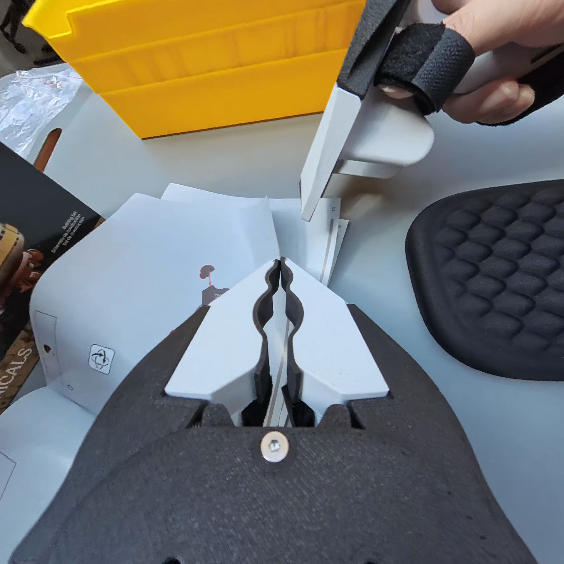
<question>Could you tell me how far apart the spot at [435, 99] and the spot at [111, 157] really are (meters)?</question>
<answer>0.307</answer>
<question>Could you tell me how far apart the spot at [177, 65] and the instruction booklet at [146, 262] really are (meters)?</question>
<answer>0.168</answer>
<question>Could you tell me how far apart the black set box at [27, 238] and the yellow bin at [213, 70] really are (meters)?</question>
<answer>0.193</answer>
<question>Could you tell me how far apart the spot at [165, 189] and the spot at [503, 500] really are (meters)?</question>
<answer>0.325</answer>
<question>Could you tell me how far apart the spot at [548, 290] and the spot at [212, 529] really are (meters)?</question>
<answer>0.194</answer>
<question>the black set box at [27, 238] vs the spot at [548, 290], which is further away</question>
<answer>black set box at [27, 238]</answer>
